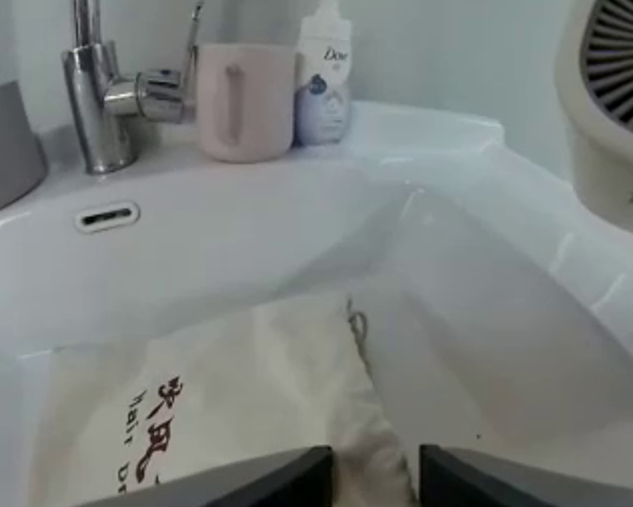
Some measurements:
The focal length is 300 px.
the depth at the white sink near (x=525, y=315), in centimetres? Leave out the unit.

19.2

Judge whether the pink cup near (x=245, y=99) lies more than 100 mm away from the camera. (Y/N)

Y

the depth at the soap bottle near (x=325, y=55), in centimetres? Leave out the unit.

25.8

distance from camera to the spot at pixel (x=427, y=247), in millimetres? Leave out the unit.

291

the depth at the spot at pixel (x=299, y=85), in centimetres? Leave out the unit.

27.0

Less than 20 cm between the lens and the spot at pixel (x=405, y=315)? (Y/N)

N

